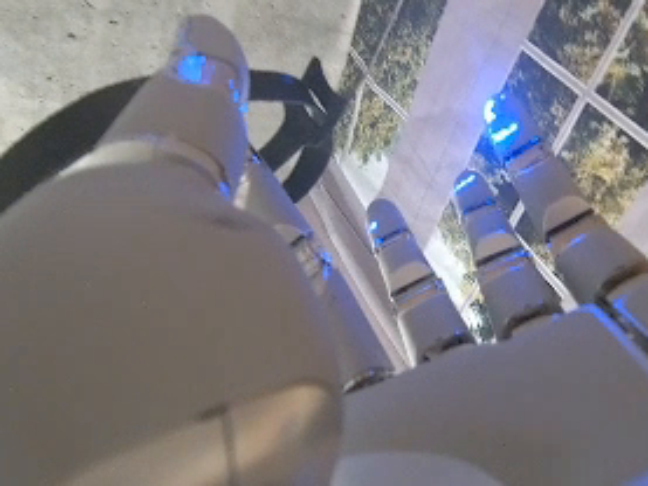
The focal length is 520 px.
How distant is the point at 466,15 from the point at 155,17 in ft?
1.497

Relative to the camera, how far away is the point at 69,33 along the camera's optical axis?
80.4 centimetres

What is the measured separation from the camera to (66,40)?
2.657 feet

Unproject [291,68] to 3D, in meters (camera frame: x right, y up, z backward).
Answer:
(-0.051, 0.295, -0.981)

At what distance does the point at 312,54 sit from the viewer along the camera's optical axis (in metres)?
0.979

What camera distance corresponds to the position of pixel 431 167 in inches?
30.94

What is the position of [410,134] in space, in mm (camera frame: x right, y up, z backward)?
(142, 160, -820)

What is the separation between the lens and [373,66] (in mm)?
891

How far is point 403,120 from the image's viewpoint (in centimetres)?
83.5

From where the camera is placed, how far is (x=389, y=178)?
88.0cm

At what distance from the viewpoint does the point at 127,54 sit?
853 mm

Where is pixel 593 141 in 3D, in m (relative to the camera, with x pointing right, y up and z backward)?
(0.309, 0.108, -0.549)

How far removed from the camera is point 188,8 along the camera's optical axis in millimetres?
835
